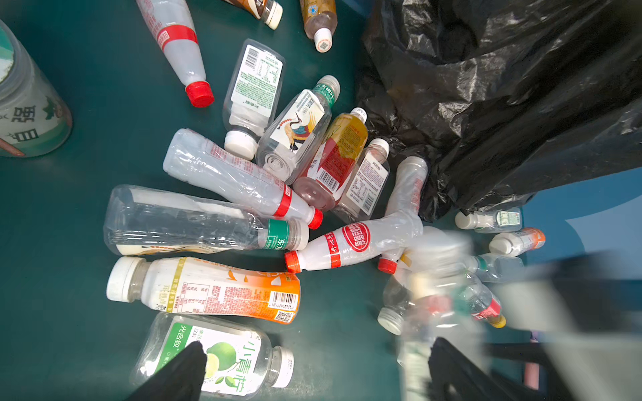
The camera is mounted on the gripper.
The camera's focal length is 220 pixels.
If a printer prints this photo starting from its top edge, which of the white red-capped bottle at pixel x=353, y=244 or the labelled bottle at pixel x=197, y=162 gets printed first?
the labelled bottle
After a vertical flip of this frame, where would the labelled bottle at pixel x=197, y=162 appear: right or left?
left
